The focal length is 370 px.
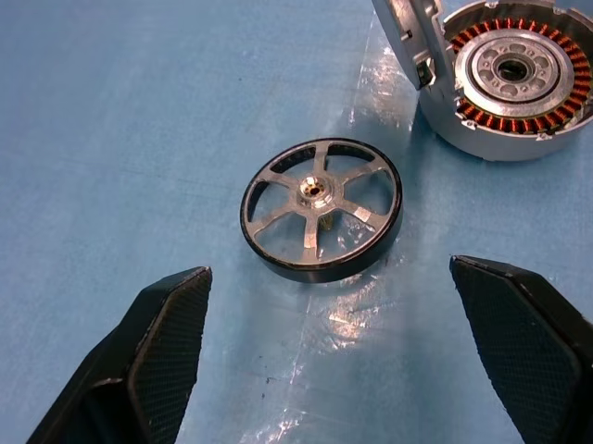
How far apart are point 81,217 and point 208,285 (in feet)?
0.472

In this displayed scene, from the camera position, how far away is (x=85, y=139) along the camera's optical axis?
22.2 centimetres

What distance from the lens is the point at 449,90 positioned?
157mm

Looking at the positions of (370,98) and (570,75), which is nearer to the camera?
(570,75)

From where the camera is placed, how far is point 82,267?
198mm

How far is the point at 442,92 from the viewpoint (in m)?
0.165

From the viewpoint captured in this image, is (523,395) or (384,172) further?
(384,172)

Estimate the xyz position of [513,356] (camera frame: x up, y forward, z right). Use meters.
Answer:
(-0.028, 0.075, 0.045)

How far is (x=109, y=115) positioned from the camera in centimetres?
22.5

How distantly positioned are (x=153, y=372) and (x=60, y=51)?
10.61 inches

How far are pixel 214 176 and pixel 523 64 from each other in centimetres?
16.9

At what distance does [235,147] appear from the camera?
0.210 m

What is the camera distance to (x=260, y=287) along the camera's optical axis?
18.4cm

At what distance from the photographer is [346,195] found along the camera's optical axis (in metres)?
0.194

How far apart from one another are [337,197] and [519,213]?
0.092m

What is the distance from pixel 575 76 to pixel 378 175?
10.3 centimetres

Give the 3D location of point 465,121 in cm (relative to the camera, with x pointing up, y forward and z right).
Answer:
(4.9, 17.4, 8.0)

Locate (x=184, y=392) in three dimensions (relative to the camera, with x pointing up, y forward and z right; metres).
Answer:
(-0.037, 0.080, -0.025)

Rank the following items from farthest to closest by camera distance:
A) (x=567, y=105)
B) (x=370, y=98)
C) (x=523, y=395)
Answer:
1. (x=370, y=98)
2. (x=567, y=105)
3. (x=523, y=395)

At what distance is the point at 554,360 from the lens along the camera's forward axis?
6.3 centimetres

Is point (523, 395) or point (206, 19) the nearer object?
point (523, 395)

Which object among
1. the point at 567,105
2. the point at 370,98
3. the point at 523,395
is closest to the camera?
the point at 523,395

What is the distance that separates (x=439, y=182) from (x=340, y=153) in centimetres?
5.4
